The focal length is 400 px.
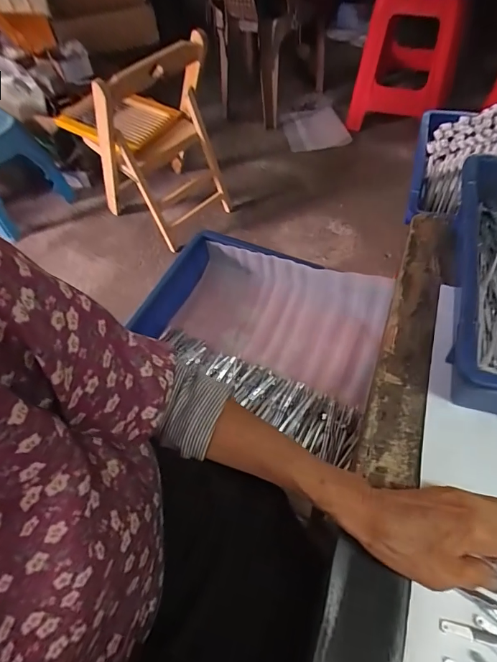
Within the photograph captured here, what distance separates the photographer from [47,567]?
0.793 feet

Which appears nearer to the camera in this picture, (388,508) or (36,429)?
(36,429)

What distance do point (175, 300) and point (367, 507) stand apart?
0.567 m

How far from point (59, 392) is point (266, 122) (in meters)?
2.518

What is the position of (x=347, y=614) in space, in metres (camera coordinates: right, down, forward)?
(0.068, 0.194, 0.276)

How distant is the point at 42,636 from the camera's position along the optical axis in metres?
0.249

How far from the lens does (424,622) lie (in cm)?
27.5

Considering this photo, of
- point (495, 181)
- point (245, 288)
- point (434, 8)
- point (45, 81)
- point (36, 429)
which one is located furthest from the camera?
point (45, 81)

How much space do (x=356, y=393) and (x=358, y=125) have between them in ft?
6.598

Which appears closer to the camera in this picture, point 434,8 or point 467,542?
point 467,542

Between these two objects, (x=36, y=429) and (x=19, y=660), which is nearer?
(x=36, y=429)

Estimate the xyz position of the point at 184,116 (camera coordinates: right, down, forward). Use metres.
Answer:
(-0.248, -0.838, 1.573)

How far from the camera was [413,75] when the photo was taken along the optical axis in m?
1.800

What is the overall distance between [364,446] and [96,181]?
197.6 centimetres

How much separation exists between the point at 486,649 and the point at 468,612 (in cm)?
2.1

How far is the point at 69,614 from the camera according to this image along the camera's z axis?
0.255 metres

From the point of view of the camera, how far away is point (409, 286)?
0.440 meters

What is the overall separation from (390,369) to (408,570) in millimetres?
176

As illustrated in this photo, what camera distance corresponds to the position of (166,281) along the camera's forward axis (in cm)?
76.0

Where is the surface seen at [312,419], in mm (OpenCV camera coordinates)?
(85, 117, 529)

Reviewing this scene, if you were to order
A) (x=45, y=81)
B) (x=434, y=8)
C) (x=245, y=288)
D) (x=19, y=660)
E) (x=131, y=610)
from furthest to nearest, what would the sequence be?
1. (x=45, y=81)
2. (x=434, y=8)
3. (x=245, y=288)
4. (x=131, y=610)
5. (x=19, y=660)

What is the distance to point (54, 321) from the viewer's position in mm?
223

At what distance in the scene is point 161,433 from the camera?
1.104ft
